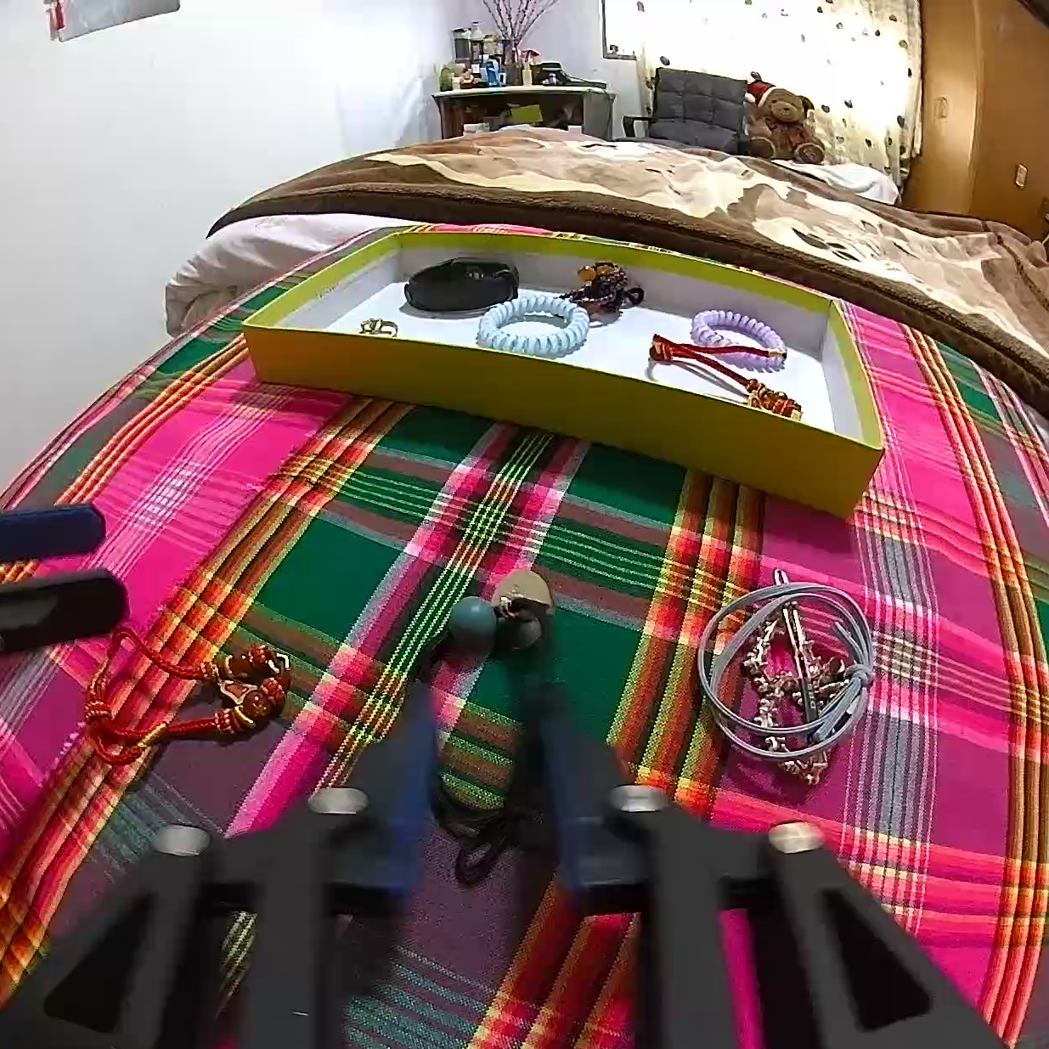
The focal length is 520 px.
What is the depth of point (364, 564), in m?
0.160
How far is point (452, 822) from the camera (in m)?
0.111
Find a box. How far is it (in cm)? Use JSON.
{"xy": [605, 392], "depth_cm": 16.7}
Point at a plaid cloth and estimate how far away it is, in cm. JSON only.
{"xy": [326, 527], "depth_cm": 17.1}
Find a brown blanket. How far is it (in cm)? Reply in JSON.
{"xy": [751, 209], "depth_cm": 72.4}
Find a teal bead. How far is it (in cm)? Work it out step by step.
Location: (473, 623)
Opposite edges: (468, 649), (476, 597)
Size in pixels = √((476 − 468)² + (649 − 597)²) = 53 px
Physical size ≈ 1.4 cm
Distance from the camera = focal length × physical size / size in pixels = 520 × 1.4 / 53 = 13.7 cm
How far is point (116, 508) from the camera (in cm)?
19.2
